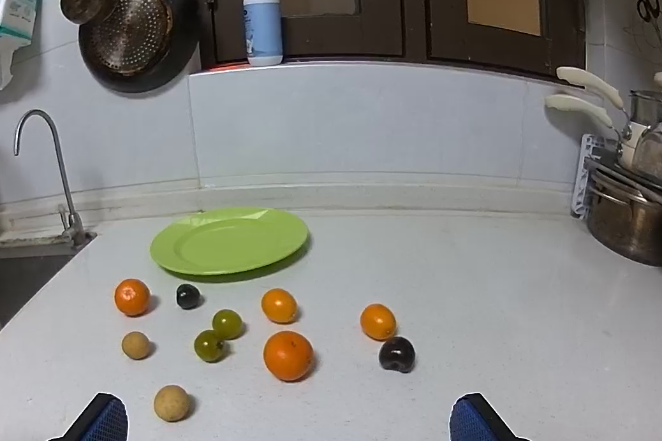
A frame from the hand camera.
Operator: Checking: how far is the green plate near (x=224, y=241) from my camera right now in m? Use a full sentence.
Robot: Measured from the camera, the green plate near (x=224, y=241) is 0.555 meters away.
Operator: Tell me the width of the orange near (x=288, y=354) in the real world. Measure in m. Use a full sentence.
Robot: A gripper closing on the orange near (x=288, y=354) needs an opening of about 0.039 meters.
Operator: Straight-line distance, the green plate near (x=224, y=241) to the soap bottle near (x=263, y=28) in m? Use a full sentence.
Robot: The green plate near (x=224, y=241) and the soap bottle near (x=263, y=28) sit about 0.349 meters from each other.
